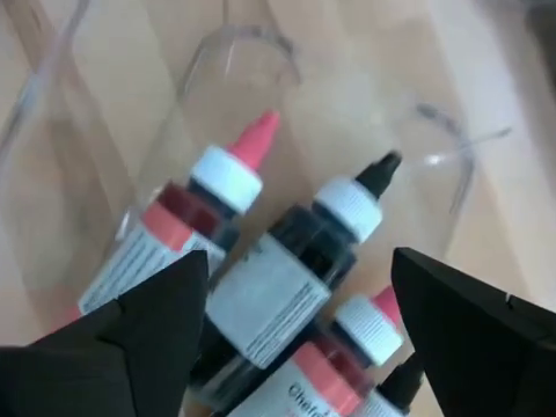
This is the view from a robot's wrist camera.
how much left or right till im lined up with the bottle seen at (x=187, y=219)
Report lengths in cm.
My estimate is 4.1 cm to the left.
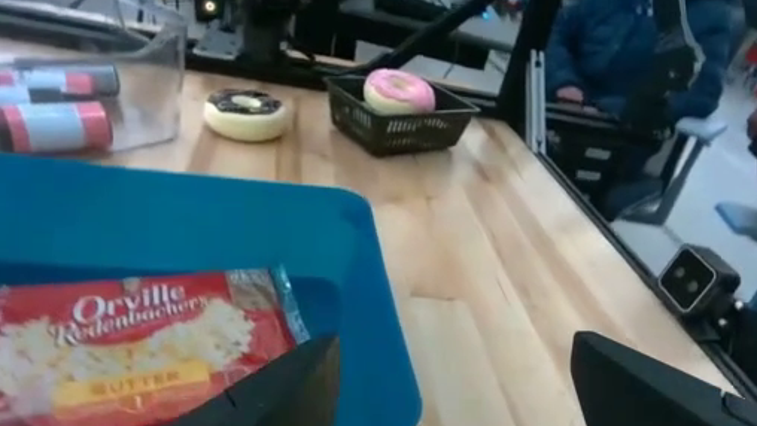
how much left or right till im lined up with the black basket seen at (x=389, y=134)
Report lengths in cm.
My estimate is 3.9 cm to the left.
